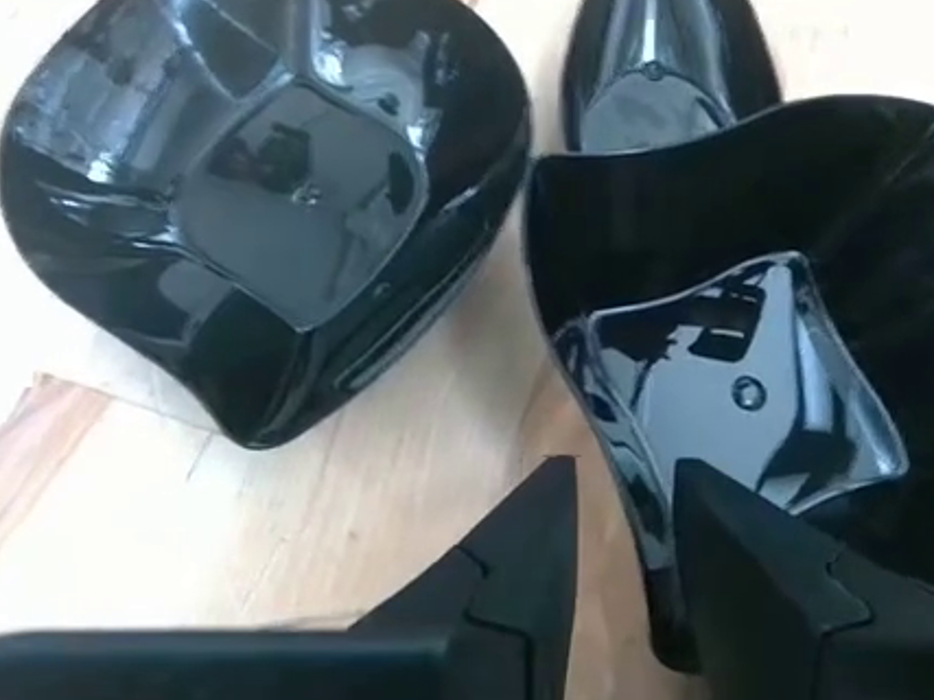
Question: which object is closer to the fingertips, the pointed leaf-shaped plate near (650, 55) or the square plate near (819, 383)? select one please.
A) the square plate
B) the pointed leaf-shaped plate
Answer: A)

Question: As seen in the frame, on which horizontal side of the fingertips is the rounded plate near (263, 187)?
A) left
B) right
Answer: A)

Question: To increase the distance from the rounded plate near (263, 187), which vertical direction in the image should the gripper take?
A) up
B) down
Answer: B)

